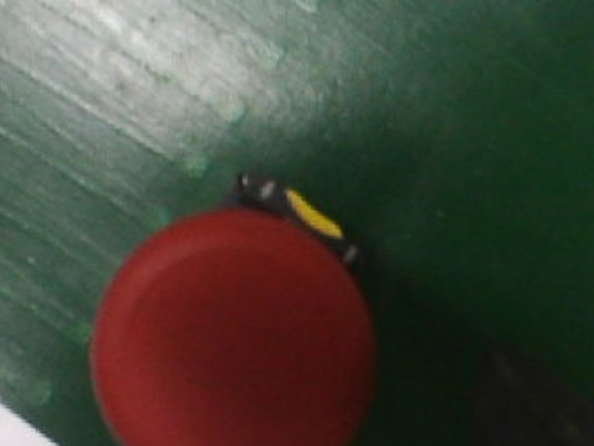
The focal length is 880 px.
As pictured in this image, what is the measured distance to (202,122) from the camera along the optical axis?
7.37 inches

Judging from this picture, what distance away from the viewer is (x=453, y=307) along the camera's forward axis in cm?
19.2

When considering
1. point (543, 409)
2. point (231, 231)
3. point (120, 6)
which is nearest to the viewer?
point (543, 409)

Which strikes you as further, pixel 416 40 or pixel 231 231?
pixel 416 40

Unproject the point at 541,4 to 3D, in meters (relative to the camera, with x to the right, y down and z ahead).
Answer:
(0.050, -0.045, 0.186)

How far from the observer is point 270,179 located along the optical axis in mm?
188

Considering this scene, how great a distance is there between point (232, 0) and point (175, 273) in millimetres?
77

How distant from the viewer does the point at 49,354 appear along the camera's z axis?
19.0 cm

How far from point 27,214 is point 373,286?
0.08 meters

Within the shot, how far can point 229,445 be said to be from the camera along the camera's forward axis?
132 mm

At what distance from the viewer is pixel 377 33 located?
0.19 meters

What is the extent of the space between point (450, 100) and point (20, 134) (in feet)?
0.30

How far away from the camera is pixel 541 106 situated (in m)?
0.19

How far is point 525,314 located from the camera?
0.19 metres

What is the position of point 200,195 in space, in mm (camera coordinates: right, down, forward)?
(-21, -6, 188)

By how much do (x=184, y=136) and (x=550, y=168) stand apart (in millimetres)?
77

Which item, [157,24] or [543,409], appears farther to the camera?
[157,24]

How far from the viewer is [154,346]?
13.2 cm

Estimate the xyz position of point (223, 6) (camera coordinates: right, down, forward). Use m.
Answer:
(-0.016, -0.046, 0.185)

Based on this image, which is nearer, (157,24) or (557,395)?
(557,395)

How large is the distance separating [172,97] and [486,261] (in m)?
0.07

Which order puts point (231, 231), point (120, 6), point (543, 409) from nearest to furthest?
point (543, 409) → point (231, 231) → point (120, 6)

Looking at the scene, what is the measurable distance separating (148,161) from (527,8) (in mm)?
86
